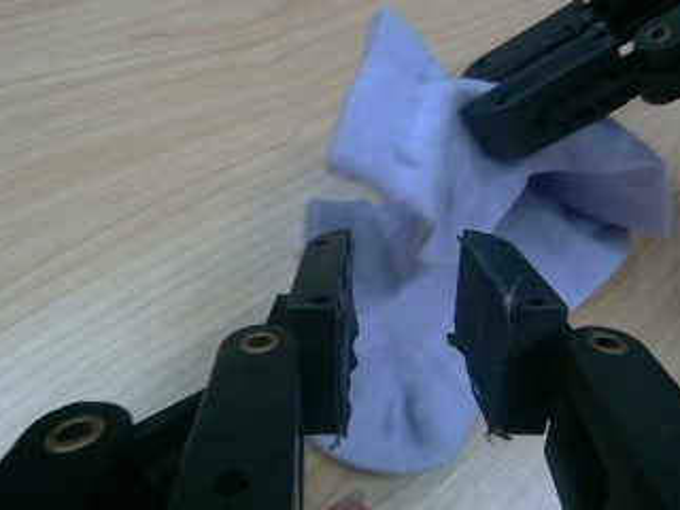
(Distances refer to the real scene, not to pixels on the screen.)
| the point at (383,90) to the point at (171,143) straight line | 12.1 cm. |
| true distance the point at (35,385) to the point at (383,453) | 10.7 cm. |
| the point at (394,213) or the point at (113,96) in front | The point at (394,213). |
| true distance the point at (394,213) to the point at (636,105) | 18.8 cm. |
